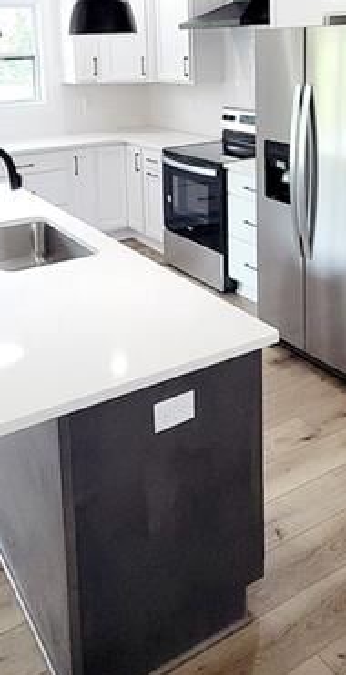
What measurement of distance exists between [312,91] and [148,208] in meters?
2.48

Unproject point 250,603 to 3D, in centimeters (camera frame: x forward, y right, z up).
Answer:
(232, 23, -79)

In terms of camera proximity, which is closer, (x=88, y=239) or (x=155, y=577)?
(x=155, y=577)

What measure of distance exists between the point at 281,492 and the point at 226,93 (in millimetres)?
3435

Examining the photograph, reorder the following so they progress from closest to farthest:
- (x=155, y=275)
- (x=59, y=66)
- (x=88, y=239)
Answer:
(x=155, y=275) < (x=88, y=239) < (x=59, y=66)

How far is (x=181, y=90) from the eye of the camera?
5.82 metres

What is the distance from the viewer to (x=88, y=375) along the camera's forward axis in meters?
1.67

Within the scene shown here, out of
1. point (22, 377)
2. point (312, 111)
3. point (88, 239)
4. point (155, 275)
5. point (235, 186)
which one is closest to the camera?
point (22, 377)

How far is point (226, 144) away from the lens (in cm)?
480

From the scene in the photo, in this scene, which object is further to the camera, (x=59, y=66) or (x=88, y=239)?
(x=59, y=66)

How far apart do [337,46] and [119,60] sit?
2.92 meters

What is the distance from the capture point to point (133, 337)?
187 centimetres

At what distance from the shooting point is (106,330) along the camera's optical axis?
6.29 feet

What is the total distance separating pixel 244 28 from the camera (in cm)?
477

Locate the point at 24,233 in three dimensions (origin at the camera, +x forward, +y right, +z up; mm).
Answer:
(3042, -635, 448)

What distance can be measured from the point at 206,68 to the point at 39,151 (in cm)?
141

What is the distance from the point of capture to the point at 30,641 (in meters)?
2.22

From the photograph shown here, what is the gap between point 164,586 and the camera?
2.00 m

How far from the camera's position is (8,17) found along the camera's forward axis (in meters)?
5.50

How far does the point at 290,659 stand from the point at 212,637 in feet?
0.73

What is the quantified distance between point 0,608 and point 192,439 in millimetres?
912

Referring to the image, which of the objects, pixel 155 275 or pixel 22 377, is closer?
pixel 22 377

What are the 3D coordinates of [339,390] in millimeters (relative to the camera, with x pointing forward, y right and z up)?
(3543, 801, -240)
